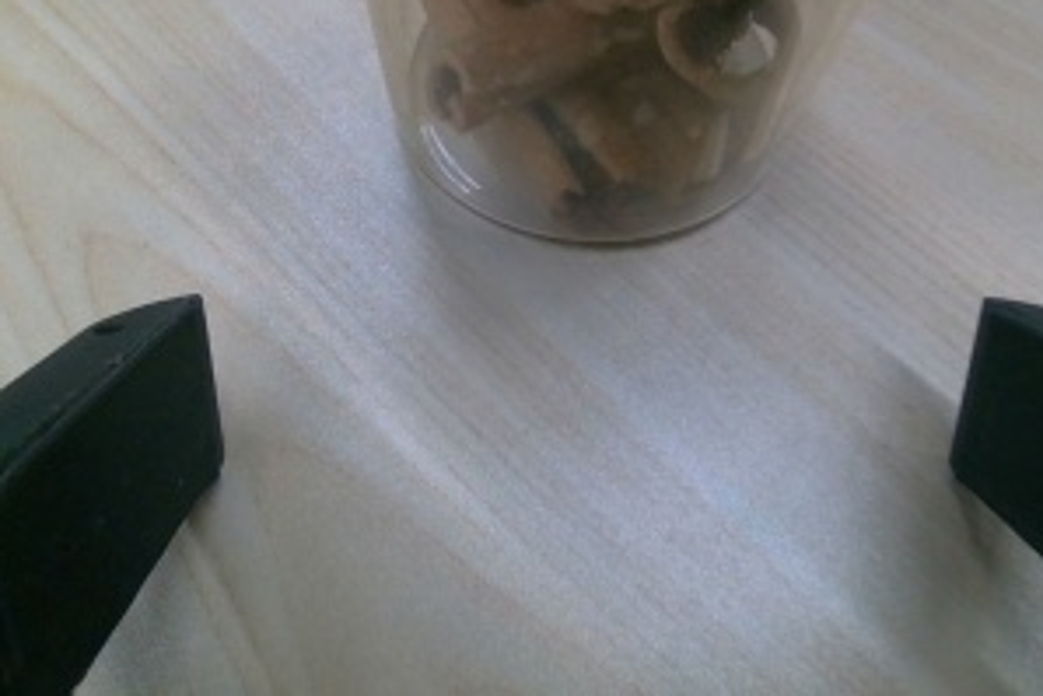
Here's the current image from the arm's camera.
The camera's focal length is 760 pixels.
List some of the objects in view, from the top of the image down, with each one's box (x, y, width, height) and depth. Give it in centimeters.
brown cinnamon stick: [542, 59, 186, 140]; 9.2 cm
brown cinnamon stick: [472, 108, 112, 105]; 9.7 cm

